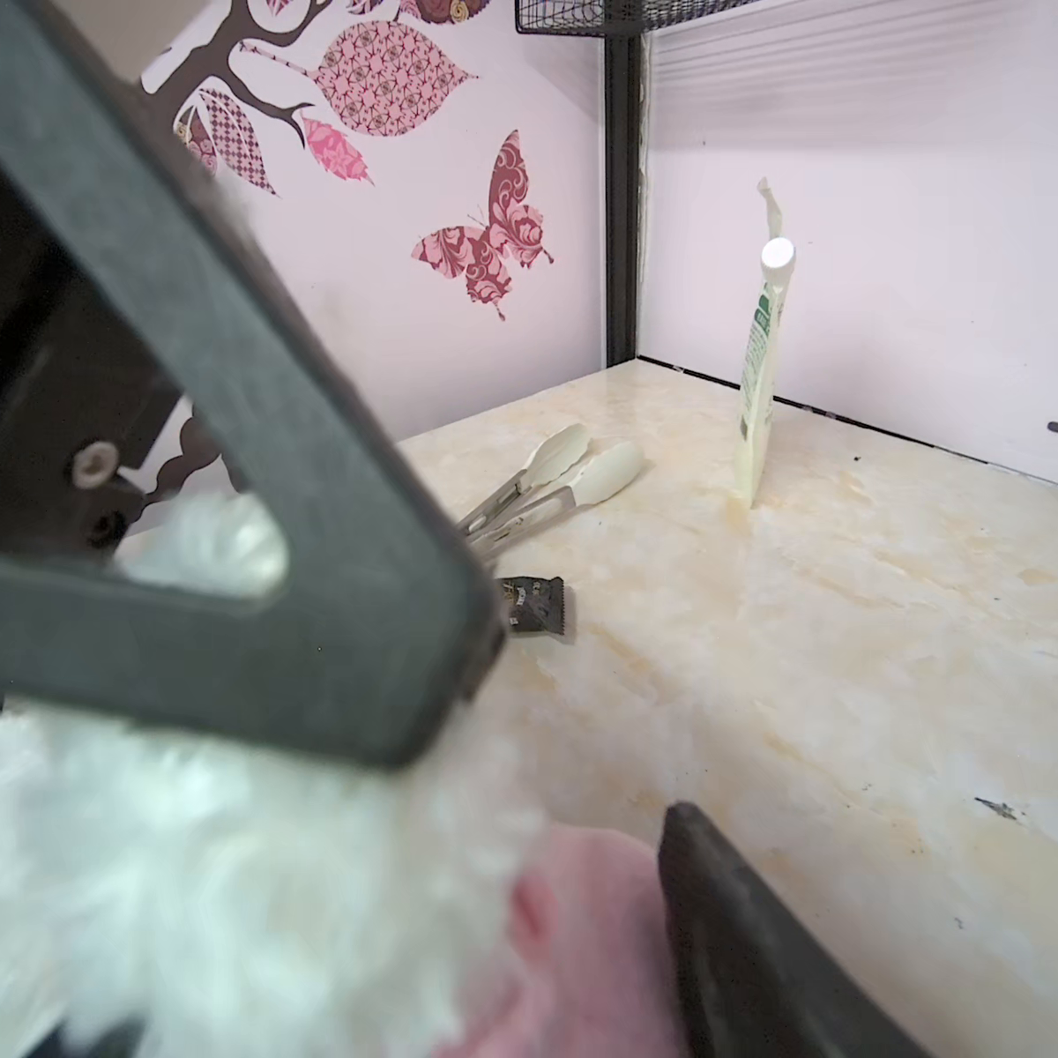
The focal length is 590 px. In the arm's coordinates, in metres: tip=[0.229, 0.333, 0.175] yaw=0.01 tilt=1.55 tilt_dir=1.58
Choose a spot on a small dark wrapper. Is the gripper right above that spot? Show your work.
Small dark wrapper: at (532, 597)
Going straight down, the gripper lands: below the picture
Gap right in the picture ~ 0.029 m
Gap up in the picture ~ 0.251 m
Picture right, in the arm's axes = (cos(yaw), sin(yaw)) = (cos(0.01), sin(0.01)) = (1.000, 0.010)
Picture up, in the arm's axes = (-sin(yaw), cos(yaw)) = (-0.010, 1.000)
Move = gap right * picture right + gap up * picture up = 0.029 * (1.000, 0.010) + 0.251 * (-0.010, 1.000) = (0.026, 0.251) m
Goal = tip + move = (0.229, 0.333) + (0.026, 0.251) = (0.255, 0.584) m
Distance to move = sqrt(0.026**2 + 0.251**2) = 0.252 m
Lined up (within 0.02 m)? 0.252 >= 0.02, so no
